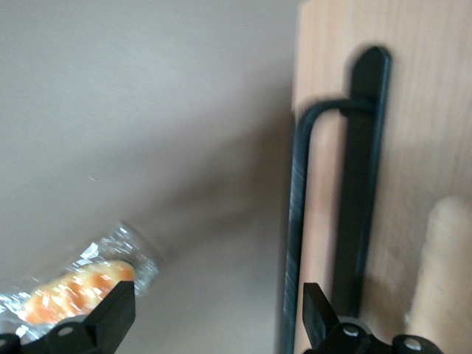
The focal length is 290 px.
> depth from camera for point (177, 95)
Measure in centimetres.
32.9 cm
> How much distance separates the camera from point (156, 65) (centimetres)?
31.7 cm
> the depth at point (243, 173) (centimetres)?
37.1 cm
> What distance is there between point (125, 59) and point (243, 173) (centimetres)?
18.9 cm
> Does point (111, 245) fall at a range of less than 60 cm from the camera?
yes
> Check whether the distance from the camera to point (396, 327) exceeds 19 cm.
no
